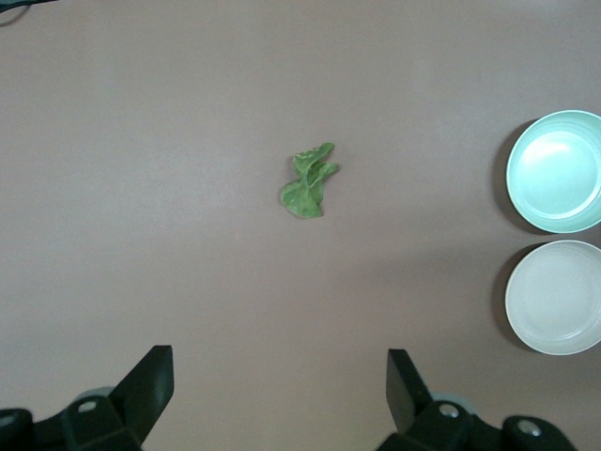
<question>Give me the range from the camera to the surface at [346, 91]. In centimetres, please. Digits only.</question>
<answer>60.1</answer>
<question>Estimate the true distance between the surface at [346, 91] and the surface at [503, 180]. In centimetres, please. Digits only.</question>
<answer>30.7</answer>
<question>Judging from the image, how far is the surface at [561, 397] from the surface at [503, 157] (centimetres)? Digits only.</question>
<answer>44.2</answer>
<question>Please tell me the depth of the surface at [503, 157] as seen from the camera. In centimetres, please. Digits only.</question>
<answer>61.1</answer>
